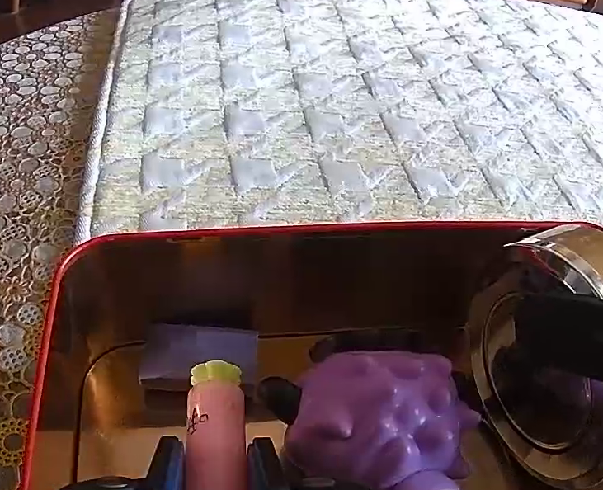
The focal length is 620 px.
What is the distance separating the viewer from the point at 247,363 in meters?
0.191

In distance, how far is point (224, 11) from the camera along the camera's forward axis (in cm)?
40.2

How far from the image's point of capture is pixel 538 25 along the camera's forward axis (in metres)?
0.482

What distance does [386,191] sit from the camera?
29.3 centimetres

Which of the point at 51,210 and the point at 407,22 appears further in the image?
the point at 407,22

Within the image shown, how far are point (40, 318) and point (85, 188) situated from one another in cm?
7.5

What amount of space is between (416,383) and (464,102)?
0.836 ft

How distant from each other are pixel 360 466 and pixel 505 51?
0.373 metres

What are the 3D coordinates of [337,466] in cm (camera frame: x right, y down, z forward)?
(1.0, 5.4, 14.6)

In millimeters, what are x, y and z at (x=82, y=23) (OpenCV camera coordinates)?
(-158, -170, 423)

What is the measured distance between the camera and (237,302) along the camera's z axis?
0.192 meters

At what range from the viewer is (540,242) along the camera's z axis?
0.160 meters

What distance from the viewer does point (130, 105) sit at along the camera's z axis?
329 millimetres

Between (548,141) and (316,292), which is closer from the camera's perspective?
(316,292)

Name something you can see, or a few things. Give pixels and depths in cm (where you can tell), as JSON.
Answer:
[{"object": "round metal case", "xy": [551, 374]}, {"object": "pink tube", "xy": [214, 482], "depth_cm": 12.6}, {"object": "quilted mat", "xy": [386, 110], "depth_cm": 34.7}, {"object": "red tin", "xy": [48, 383], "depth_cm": 13.7}, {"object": "flat purple packet", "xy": [200, 354]}, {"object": "bumpy purple toy", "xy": [378, 432], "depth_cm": 14.5}]

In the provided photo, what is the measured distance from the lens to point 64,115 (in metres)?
0.331

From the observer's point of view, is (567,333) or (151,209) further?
(151,209)

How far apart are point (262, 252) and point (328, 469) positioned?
0.066m
